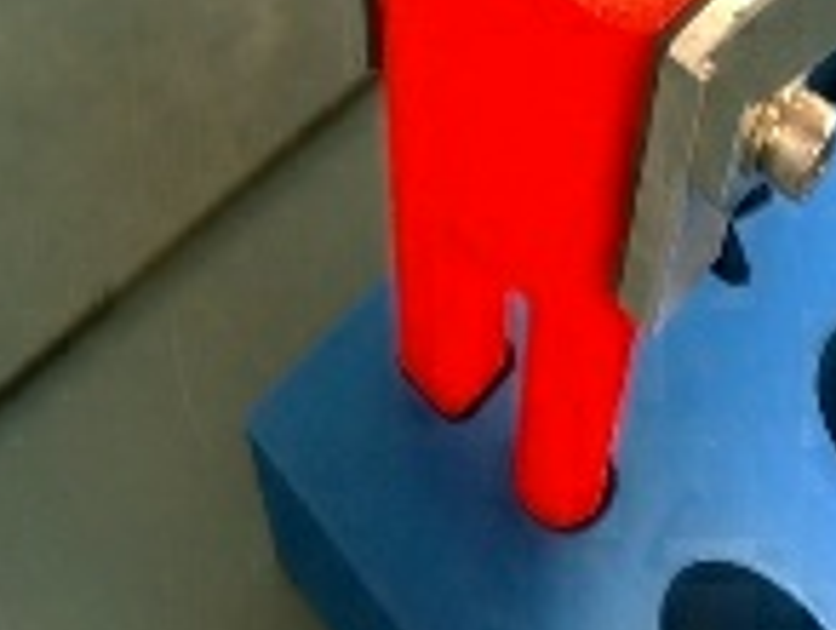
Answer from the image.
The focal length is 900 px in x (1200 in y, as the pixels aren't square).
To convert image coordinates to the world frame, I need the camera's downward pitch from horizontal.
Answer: ~51 degrees.
